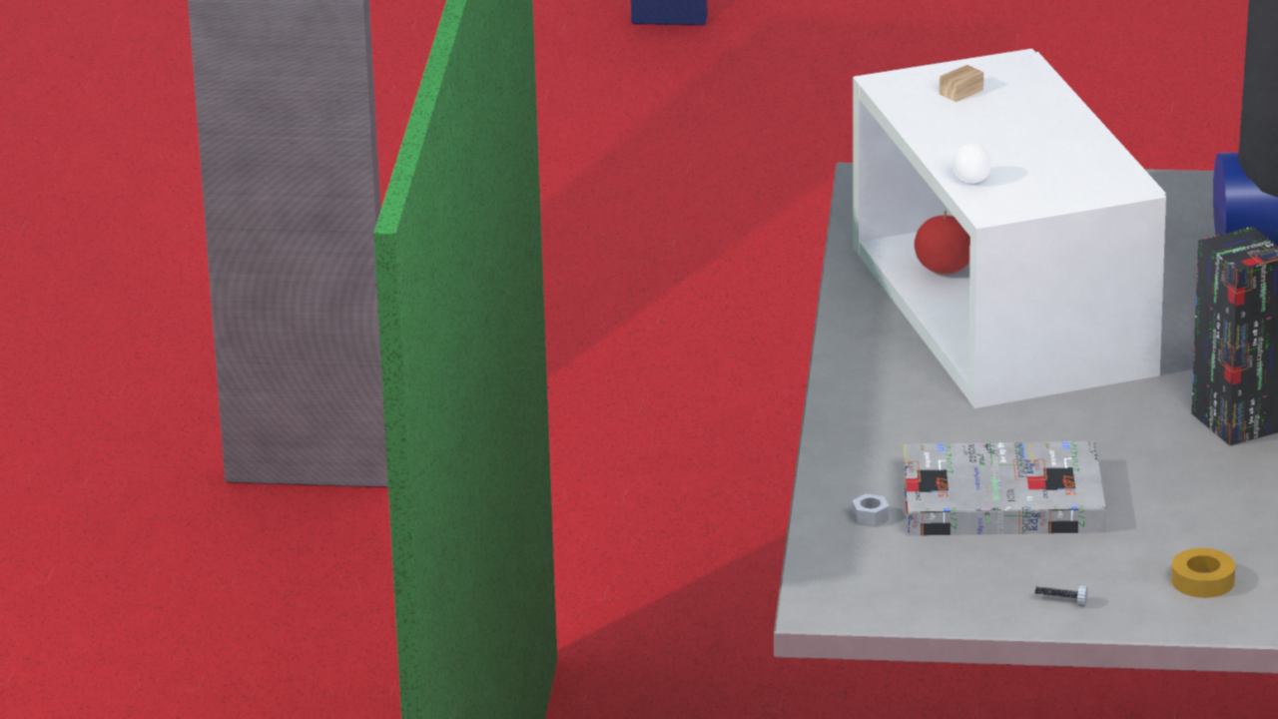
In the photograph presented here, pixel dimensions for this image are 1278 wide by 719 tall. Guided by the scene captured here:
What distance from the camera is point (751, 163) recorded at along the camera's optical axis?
6.825m

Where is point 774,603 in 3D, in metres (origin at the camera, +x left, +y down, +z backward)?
(-0.165, 0.298, -5.780)

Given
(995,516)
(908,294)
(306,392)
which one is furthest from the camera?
(306,392)

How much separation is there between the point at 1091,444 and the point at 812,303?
5.836 feet

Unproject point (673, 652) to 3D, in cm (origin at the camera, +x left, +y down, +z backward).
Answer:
(-4.1, 35.3, -568.8)

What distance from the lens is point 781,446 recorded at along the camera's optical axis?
6112mm

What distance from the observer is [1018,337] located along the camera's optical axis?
4791mm

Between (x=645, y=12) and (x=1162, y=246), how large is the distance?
252.9 cm

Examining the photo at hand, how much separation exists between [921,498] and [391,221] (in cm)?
64.4

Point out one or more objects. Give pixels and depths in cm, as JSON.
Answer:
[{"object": "box", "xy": [1236, 336], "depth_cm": 467.6}, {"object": "book", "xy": [1003, 488], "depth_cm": 462.2}]

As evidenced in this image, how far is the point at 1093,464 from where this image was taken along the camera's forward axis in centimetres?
465.8

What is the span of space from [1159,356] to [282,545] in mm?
1473

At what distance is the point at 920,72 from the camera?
503.1 cm

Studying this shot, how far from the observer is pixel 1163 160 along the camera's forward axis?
267.80 inches

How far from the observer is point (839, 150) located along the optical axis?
6.854m

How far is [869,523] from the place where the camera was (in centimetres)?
461.5

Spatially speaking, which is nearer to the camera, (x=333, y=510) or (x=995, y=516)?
(x=995, y=516)

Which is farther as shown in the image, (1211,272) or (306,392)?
(306,392)
